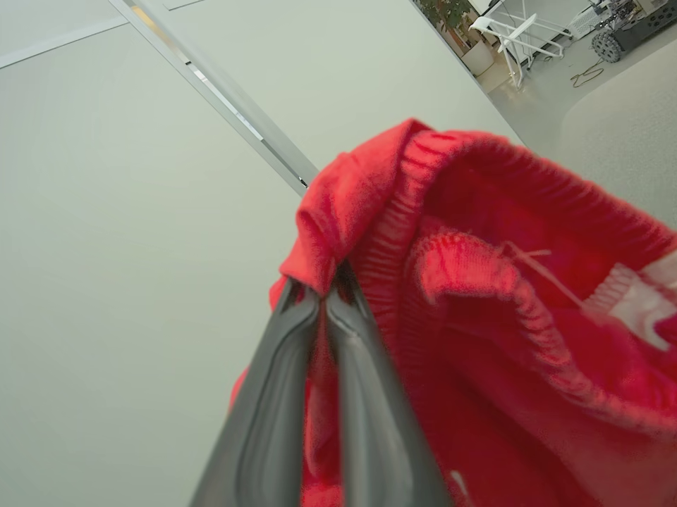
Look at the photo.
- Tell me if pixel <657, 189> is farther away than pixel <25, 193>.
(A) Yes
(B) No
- A
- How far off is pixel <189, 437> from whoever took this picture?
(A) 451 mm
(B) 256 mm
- A
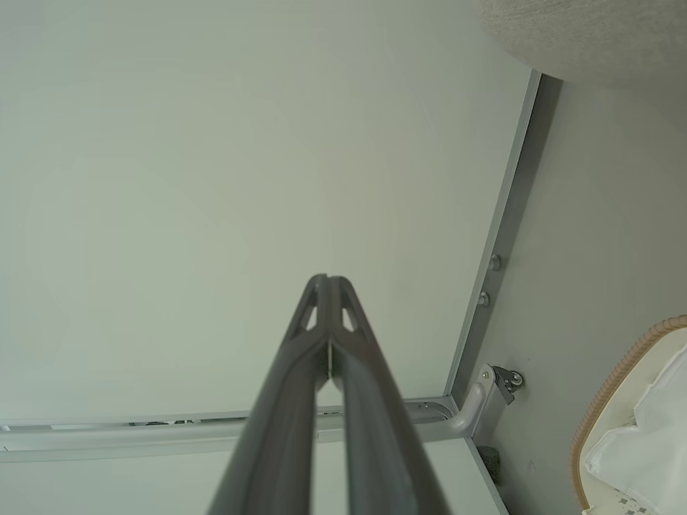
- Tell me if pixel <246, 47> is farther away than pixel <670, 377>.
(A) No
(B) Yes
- B
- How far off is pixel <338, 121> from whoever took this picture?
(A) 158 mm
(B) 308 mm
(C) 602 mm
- C
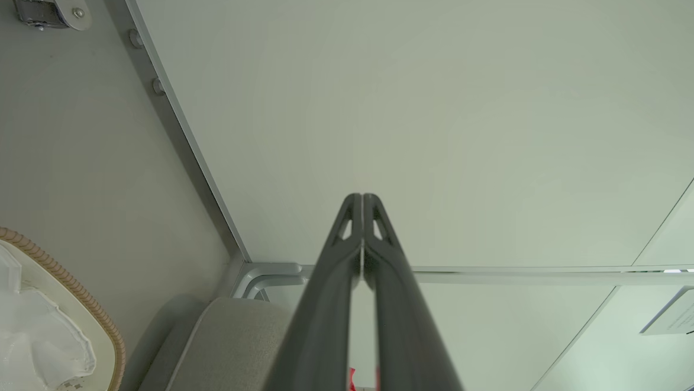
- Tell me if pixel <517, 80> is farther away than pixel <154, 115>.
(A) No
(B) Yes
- A
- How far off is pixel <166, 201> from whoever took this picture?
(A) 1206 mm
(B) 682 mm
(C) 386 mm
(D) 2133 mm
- B
